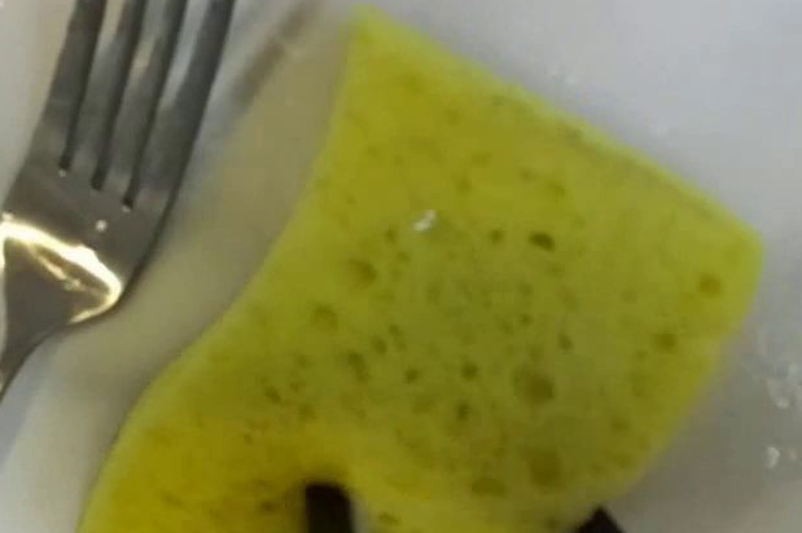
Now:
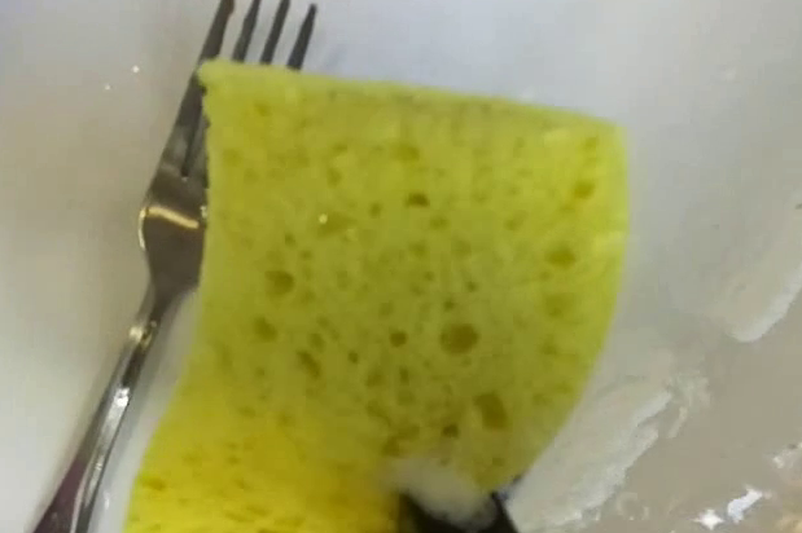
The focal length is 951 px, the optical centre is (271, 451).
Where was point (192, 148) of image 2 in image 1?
[74, 127]
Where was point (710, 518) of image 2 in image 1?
out of view
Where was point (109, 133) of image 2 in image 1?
out of view
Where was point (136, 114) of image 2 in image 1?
out of view
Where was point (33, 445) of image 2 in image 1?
out of view
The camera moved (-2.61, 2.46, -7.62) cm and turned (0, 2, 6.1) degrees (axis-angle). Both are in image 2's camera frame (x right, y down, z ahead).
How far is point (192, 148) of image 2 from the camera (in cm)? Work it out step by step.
Same point in image 1: (74, 127)
Lens distortion: small
Corrected for the turn = (74, 127) rotated by (0, -2, -6.1) degrees = (5, 149)
Shift in x = 5 - 192 = -187 px
Pixels from centre = 5 - 271 = -266 px
Depth = (focal length × move right - pixels from centre × move ahead) / shift = (951 × (-2.61) - (-266) × (-7.62)) / (-187) = (-2482.11 - 2026.92) / (-187) = -4509.03 / (-187) = 24.1 cm
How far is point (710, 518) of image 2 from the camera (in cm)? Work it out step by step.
Same point in image 1: out of view, so can't triangulate
Estimated depth ≈ 26.3 cm
